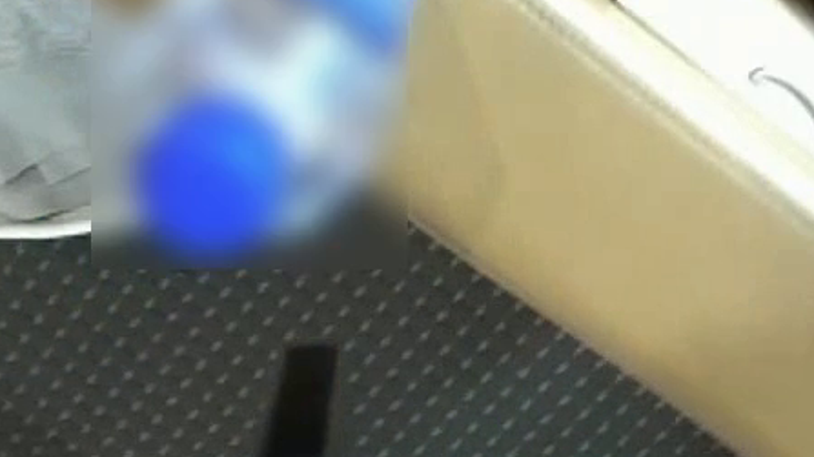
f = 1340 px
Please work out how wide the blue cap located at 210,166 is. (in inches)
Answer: My estimate is 1.3 in.
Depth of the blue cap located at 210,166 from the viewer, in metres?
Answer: Roughly 0.276 m.
